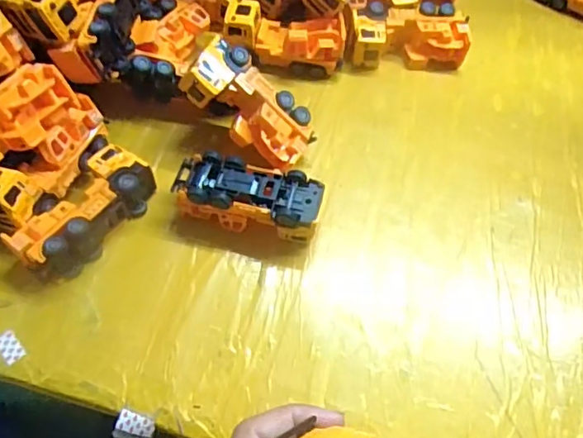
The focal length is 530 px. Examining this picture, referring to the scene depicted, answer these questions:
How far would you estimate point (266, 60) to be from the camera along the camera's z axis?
1.533 feet

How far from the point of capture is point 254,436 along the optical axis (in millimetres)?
251

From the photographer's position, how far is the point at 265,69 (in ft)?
1.593

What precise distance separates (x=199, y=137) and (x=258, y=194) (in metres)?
0.092

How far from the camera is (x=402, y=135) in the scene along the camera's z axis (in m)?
0.452

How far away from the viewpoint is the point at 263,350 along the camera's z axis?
353 mm

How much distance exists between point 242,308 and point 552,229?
24.6 centimetres

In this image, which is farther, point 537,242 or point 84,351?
point 537,242

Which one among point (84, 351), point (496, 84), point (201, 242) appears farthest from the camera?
point (496, 84)

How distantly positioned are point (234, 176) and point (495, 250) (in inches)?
7.95

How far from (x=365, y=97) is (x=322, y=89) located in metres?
0.038

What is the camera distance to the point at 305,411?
259mm

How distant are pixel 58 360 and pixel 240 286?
4.95 inches

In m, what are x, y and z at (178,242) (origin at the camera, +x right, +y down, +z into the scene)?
(-0.082, 0.017, 0.387)

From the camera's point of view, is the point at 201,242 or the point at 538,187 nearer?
the point at 201,242

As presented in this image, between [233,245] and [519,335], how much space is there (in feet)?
0.688

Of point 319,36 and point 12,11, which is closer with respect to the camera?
point 12,11

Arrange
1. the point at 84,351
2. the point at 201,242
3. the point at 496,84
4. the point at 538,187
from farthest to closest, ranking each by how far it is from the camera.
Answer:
the point at 496,84
the point at 538,187
the point at 201,242
the point at 84,351

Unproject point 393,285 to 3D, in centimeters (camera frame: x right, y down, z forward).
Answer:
(7.3, 4.7, 38.1)

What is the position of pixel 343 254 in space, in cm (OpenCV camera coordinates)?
(3.8, 2.6, 39.1)

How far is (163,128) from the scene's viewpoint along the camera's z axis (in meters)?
0.440

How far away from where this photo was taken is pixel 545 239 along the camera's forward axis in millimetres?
408

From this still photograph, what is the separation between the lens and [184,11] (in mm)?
456
